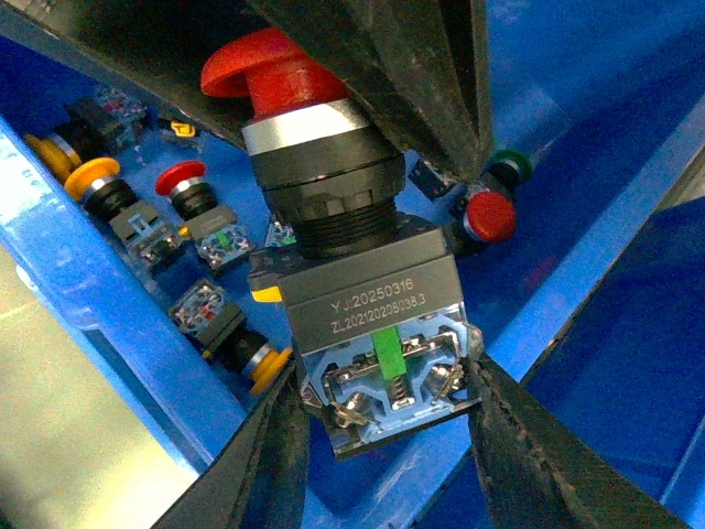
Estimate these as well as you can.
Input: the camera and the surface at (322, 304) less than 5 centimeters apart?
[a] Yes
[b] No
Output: [b]
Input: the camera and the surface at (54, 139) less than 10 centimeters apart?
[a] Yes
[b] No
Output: [b]
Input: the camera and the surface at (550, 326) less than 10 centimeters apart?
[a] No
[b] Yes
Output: [a]
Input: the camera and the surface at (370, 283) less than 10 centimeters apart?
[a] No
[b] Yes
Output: [b]
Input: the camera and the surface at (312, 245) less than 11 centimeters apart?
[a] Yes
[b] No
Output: [a]
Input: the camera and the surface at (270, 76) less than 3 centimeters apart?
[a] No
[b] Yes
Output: [a]
